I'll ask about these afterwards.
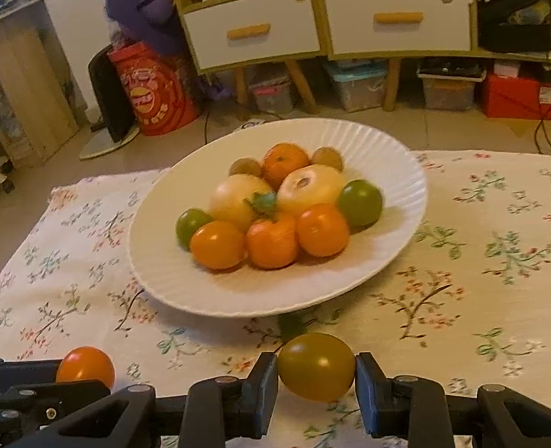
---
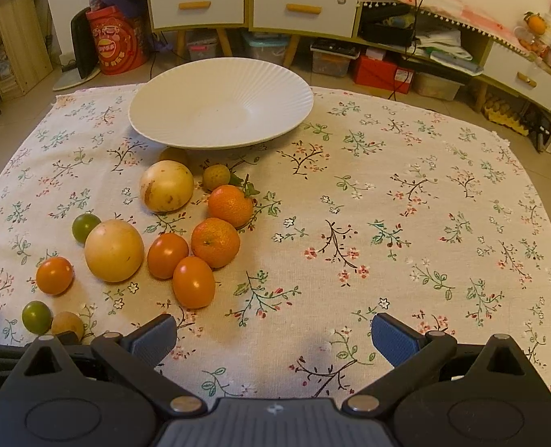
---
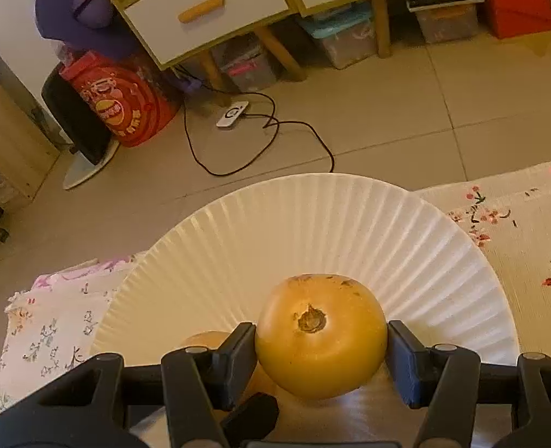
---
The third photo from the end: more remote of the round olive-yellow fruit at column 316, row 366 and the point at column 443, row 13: the point at column 443, row 13
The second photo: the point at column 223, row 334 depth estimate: 0.200 m
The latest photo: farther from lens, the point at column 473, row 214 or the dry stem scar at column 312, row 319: the point at column 473, row 214
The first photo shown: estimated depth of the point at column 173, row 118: 1.310 m
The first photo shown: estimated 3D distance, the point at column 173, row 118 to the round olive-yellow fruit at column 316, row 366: 1.302 m
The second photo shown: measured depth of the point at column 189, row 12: 0.883 m
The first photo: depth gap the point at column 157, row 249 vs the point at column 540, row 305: 0.077 m
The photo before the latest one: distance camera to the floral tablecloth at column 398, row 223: 0.266 m
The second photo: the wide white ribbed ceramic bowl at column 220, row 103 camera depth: 0.363 m
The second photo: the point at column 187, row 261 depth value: 0.208 m
